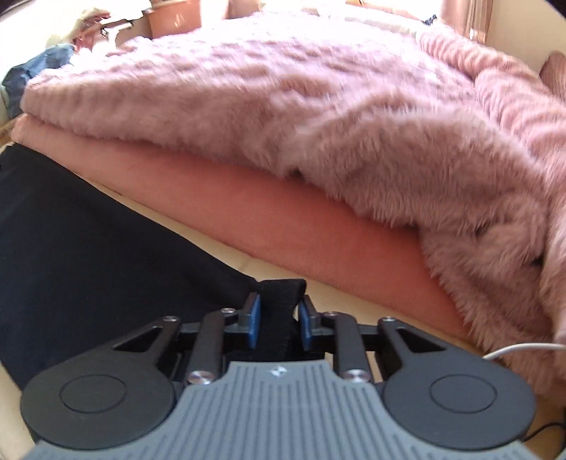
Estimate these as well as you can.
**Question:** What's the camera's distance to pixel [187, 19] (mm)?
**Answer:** Maybe 1215 mm.

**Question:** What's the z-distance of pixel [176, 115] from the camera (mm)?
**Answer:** 237 mm or so.

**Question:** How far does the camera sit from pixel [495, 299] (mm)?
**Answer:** That's 145 mm.

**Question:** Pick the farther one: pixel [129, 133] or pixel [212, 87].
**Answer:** I think pixel [129, 133].

